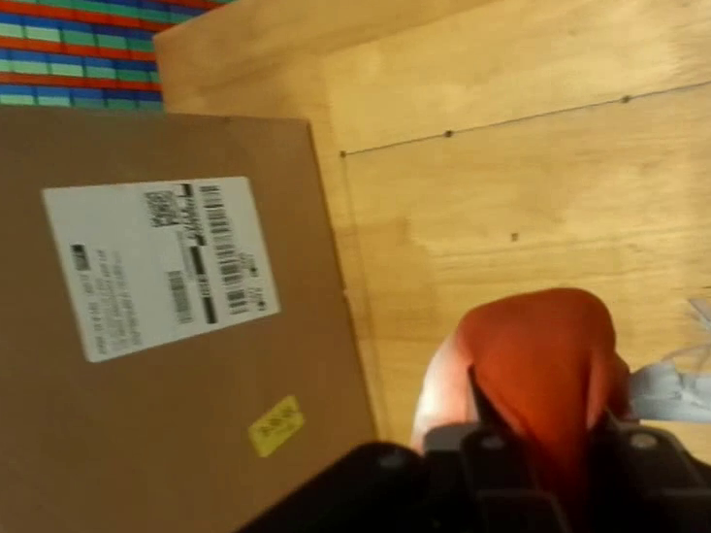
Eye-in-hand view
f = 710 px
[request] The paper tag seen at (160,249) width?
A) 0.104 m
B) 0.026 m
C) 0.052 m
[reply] A
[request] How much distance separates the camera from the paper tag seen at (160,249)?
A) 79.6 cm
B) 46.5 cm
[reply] B
